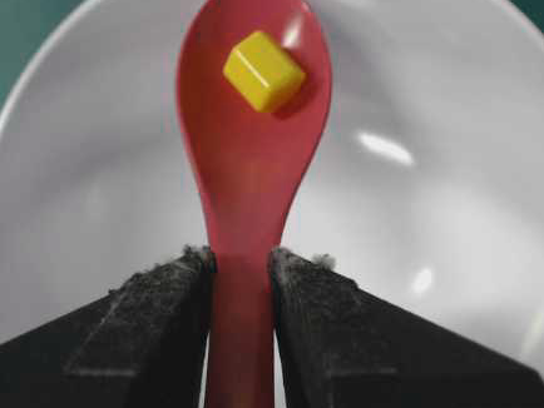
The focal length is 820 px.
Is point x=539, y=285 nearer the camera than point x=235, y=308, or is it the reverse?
Point x=235, y=308.
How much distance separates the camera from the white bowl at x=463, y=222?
0.234 m.
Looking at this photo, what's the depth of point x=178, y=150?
0.251 m.
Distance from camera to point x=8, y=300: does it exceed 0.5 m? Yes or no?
No.
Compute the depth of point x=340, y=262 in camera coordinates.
0.251 m.
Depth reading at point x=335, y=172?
0.255 m.
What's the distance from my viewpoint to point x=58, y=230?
0.230 m.
